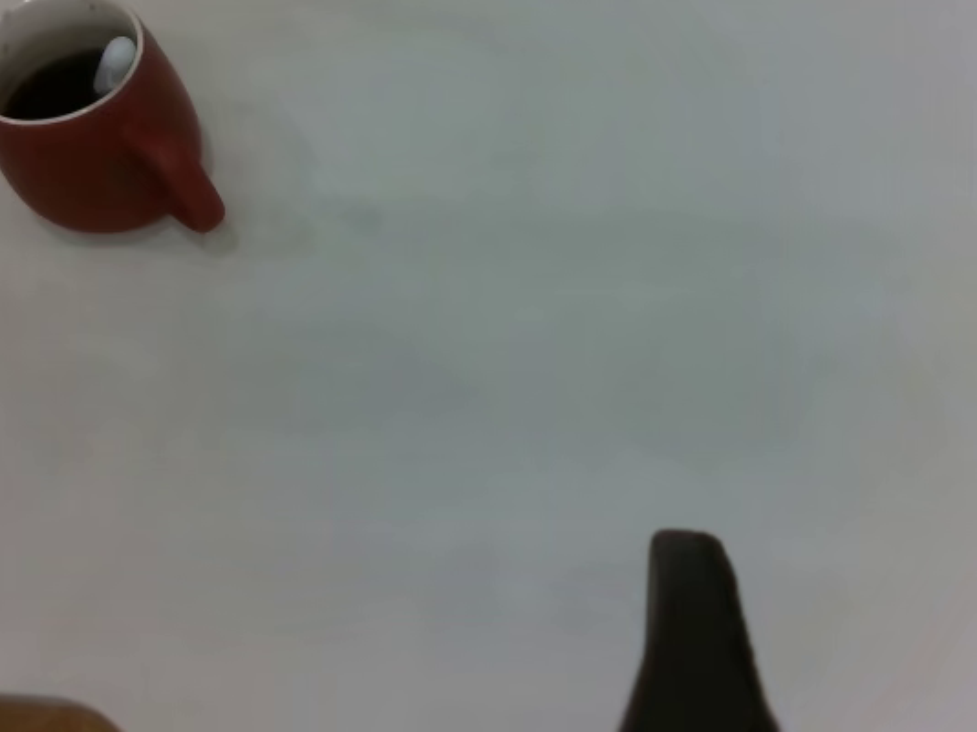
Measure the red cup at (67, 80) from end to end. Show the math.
True span ≈ 12.0 cm
Opposite edges: (27, 0), (140, 226)
Span in the image = sqrt((140 - 27)^2 + (226 - 0)^2) = 253 px
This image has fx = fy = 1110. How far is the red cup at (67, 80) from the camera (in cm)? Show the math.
Distance from the camera = focal length * true span / span in the image = 1110 * 12.0 / 253 = 52.6 cm
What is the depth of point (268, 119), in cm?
59.8
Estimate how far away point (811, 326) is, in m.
0.533
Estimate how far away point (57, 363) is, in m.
0.529
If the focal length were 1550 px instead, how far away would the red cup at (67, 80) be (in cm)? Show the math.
Distance from the camera = focal length * true span / span in the image = 1550 * 12.0 / 253 = 73.5 cm
